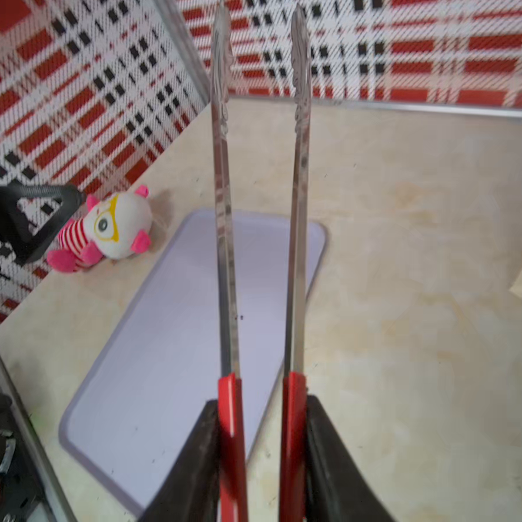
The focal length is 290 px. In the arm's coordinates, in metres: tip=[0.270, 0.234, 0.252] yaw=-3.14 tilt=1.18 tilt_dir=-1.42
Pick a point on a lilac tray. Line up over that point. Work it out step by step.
Lilac tray: at (144, 392)
Where the gripper would land: (258, 422)
Error right in the image ≈ -0.236 m
Error up in the image ≈ 0.092 m
Image right, in the arm's axes = (cos(yaw), sin(yaw)) = (cos(-3.14), sin(-3.14)) = (-1.000, -0.002)
Image up, in the arm's axes = (-sin(yaw), cos(yaw)) = (0.002, -1.000)
Move = error right × image right + error up × image up = -0.236 × (-1.000, -0.002) + 0.092 × (0.002, -1.000) = (0.236, -0.092) m
Goal = tip + move = (0.270, 0.234) + (0.236, -0.092) = (0.506, 0.142) m
Distance to move = √(0.236² + (-0.092)²) = 0.253 m
Already lined up (within 0.02 m)? 0.253 ≥ 0.02, so no
